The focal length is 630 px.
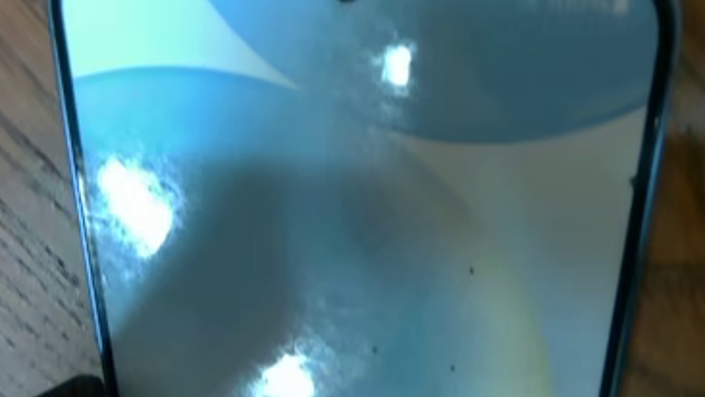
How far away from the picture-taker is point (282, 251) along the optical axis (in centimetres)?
9.1

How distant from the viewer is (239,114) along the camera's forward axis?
0.09 meters

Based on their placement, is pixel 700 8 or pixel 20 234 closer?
pixel 700 8

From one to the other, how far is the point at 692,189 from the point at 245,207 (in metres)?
0.06

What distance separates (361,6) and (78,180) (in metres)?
0.05

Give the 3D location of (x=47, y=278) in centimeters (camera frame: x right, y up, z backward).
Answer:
(-5.2, -1.4, -11.3)

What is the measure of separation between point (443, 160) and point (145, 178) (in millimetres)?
42

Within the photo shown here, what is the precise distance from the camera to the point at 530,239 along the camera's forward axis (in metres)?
0.08

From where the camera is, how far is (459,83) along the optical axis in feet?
0.25

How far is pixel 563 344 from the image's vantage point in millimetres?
88

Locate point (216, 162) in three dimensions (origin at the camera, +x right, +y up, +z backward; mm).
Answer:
(-18, 5, -88)

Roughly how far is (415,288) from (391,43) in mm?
34

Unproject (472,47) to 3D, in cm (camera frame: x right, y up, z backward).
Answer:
(1.5, 1.9, -7.5)

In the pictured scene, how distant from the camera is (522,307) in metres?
0.09

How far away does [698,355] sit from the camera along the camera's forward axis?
9.4cm

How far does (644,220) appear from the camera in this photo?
0.262ft

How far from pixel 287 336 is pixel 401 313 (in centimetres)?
1.8

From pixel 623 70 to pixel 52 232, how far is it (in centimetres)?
9.2

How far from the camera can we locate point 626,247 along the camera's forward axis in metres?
0.08

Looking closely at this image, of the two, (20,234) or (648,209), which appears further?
(20,234)
